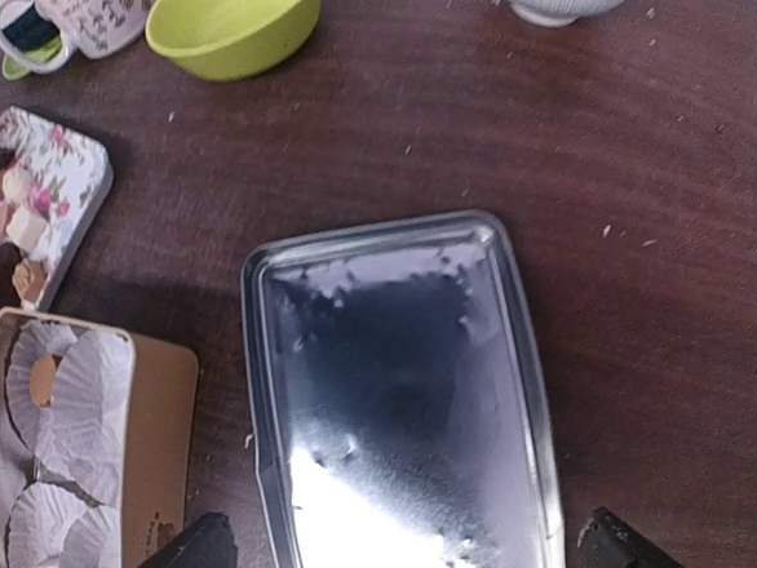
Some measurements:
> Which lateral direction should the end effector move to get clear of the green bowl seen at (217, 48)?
right
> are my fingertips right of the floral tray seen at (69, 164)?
yes
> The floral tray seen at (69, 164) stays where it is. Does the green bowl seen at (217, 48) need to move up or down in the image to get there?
down
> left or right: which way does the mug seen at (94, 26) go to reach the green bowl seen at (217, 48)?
right
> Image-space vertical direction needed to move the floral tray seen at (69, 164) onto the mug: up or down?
up
